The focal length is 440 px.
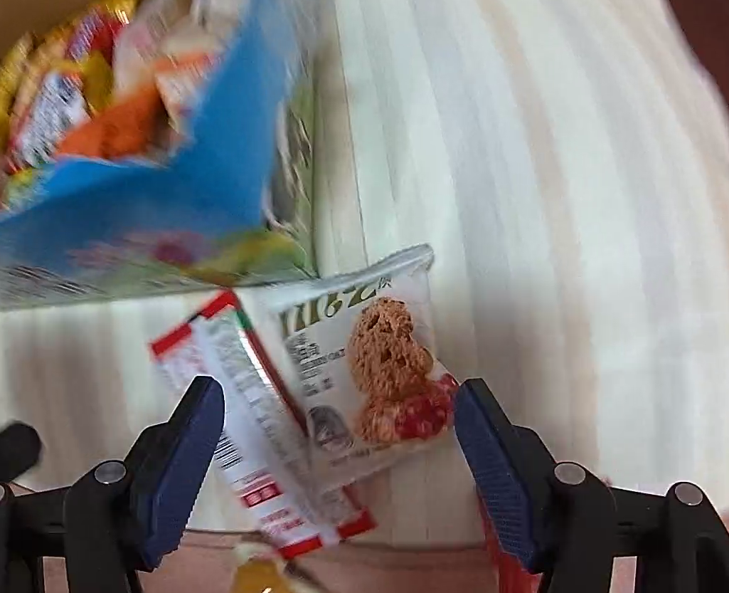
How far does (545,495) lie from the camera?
7.1 cm

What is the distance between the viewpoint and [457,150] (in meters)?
0.195

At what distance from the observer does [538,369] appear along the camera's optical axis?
0.185 m

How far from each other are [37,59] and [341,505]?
35.7 cm

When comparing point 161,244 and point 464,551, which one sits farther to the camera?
point 464,551

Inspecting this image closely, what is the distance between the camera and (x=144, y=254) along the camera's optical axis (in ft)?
0.482

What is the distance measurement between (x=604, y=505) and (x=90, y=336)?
0.851ft

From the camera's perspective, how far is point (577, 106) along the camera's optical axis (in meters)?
0.191

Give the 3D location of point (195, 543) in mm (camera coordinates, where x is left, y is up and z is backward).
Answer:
(91, -139, -202)

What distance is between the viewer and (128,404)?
21.3 cm

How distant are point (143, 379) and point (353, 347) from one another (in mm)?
120

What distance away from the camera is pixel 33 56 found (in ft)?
0.727

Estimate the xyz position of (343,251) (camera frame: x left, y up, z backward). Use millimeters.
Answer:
(10, 21, -200)

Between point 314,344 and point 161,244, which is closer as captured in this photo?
point 161,244

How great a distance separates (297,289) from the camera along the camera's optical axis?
0.201 m

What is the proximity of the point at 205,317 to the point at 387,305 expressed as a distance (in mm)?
93
